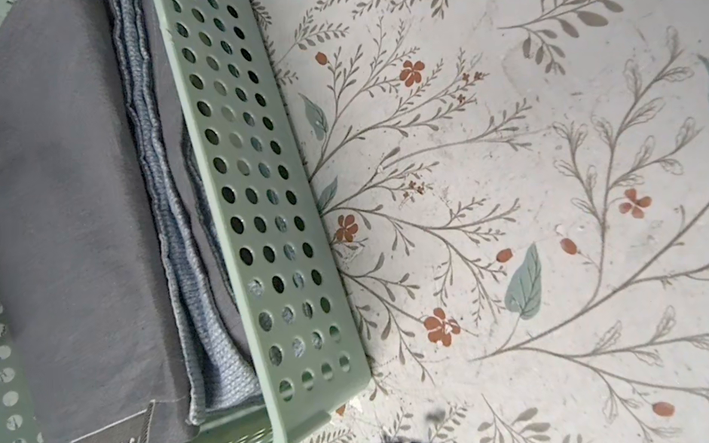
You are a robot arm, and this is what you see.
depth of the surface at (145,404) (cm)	32.3
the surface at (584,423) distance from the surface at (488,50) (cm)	17.4
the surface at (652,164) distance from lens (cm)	20.6
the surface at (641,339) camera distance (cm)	21.0
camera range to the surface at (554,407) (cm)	23.3
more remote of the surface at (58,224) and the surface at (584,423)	surface at (58,224)
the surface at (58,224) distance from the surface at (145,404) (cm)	12.5
